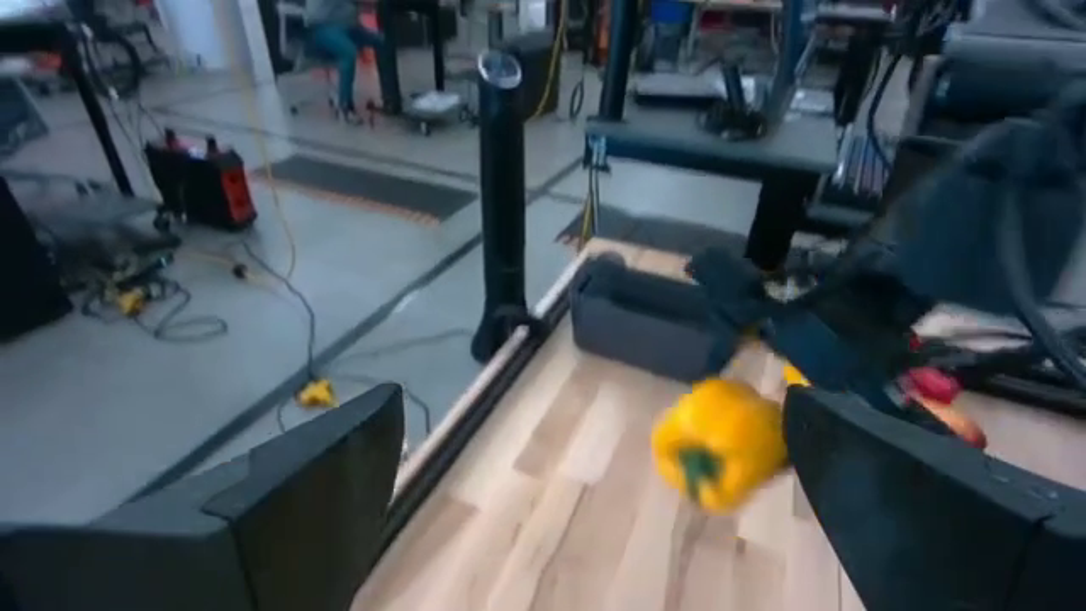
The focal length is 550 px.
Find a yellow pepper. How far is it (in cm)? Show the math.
Position in the image: (718, 435)
Edge pixels: (681, 397), (757, 484)
Span in pixels = √((757 − 681)² + (484 − 397)²) = 116 px
Physical span ≈ 6.9 cm
Distance = focal length × physical span / span in pixels = 550 × 6.9 / 116 = 32.7 cm
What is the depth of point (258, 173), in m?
3.38
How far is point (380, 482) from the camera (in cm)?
9.4
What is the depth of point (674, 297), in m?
0.73
